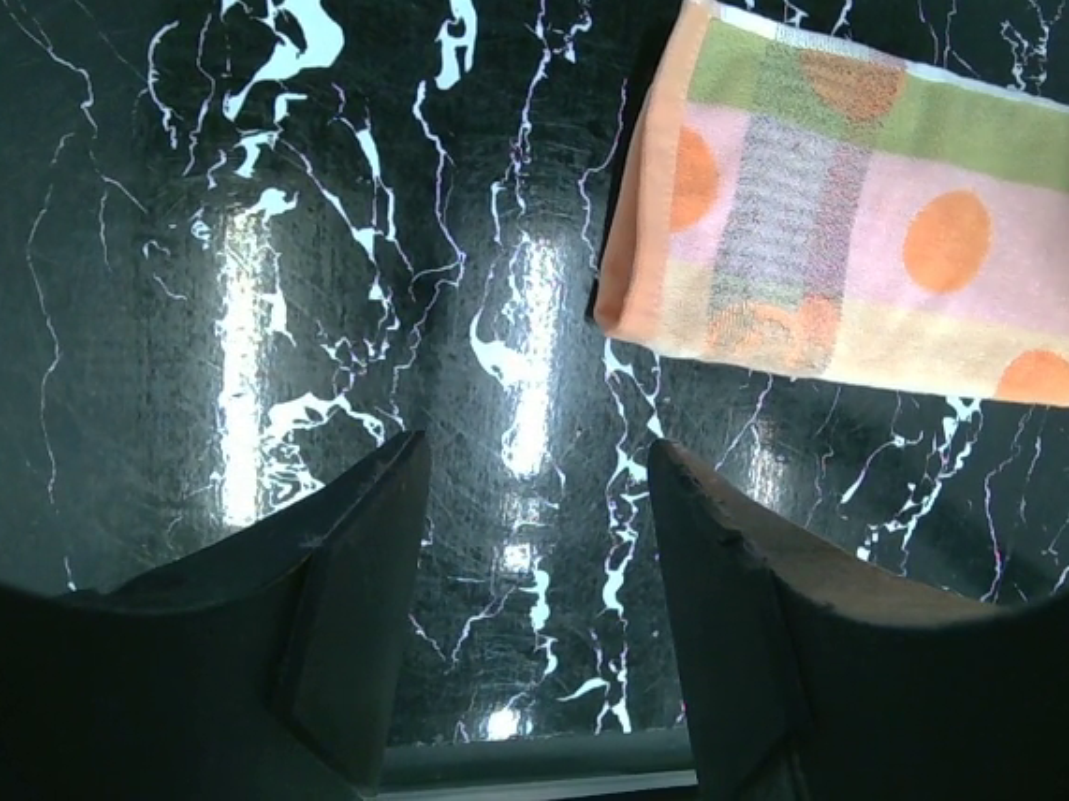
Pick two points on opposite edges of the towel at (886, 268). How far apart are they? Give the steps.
Physical size: about 13.1 cm
Endpoints: (860, 382), (934, 67)
Size in pixels = sqrt((934 - 860)^2 + (382 - 67)^2) = 324 px
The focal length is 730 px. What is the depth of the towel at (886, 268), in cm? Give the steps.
Distance = focal length * physical size / size in pixels = 730 * 13.1 / 324 = 29.5 cm
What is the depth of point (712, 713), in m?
0.097
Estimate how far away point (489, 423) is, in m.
0.294
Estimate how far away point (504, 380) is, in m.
0.291
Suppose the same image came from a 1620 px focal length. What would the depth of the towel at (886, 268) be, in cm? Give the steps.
Distance = focal length * physical size / size in pixels = 1620 * 13.1 / 324 = 65.5 cm
